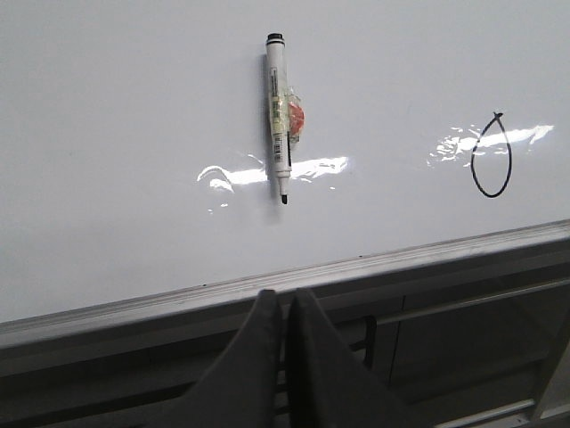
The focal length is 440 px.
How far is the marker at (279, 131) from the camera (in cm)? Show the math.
True size: about 13.3 cm
Opposite edges: (275, 33), (282, 202)
Apparent size = sqrt((282 - 275)^2 + (202 - 33)^2) = 169 px
Depth = focal length * true size / apparent size = 440 * 13.3 / 169 = 34.6 cm
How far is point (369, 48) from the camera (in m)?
0.387
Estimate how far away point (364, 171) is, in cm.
38.4
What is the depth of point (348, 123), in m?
0.382
